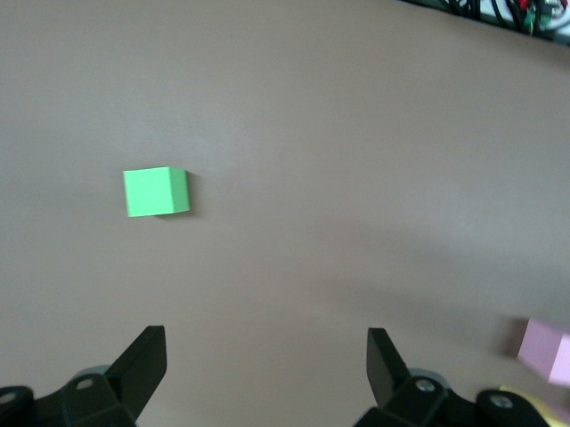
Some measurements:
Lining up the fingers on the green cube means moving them 15.9 cm left and 7.0 cm up.
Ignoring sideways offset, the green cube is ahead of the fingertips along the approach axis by 28.7 cm.
